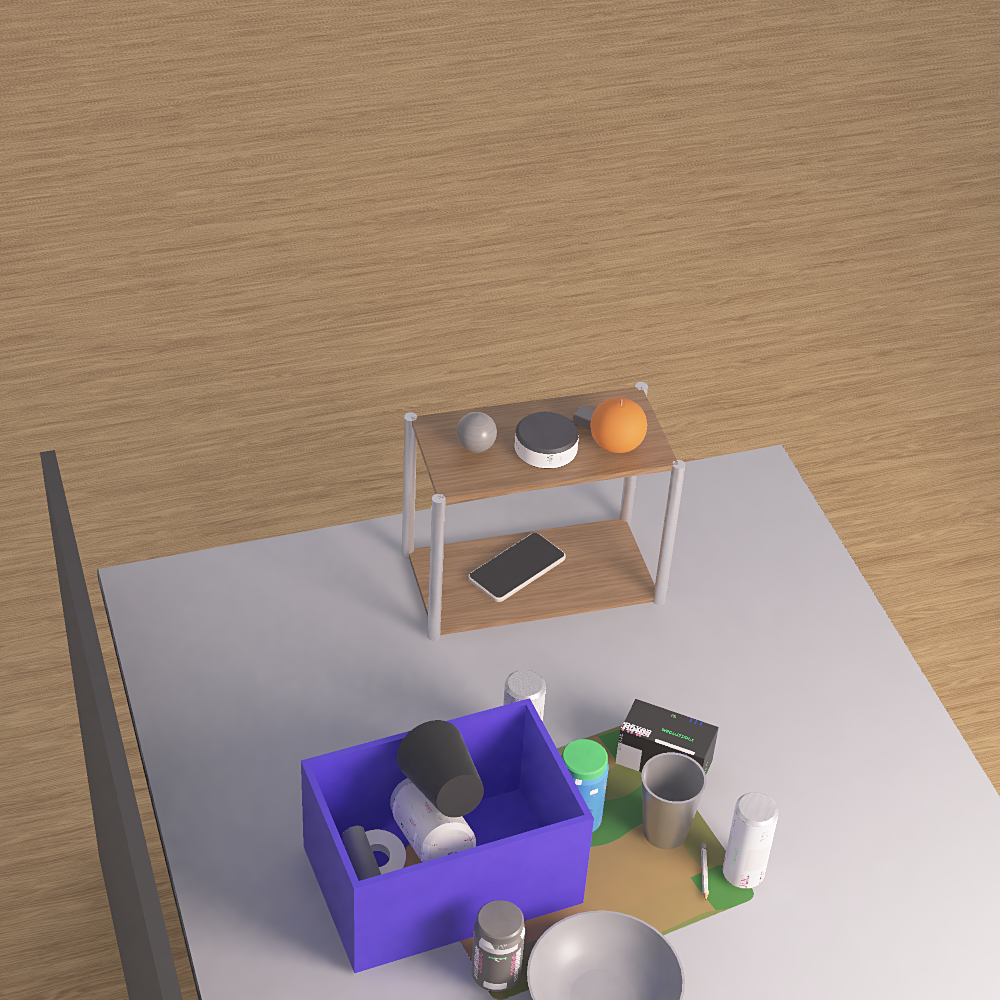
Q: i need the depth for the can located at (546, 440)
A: 2.68 m
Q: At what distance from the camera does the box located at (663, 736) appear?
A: 2.61 m
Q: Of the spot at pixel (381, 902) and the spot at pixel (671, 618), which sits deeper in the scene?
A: the spot at pixel (671, 618)
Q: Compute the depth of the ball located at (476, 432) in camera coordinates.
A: 2.67 m
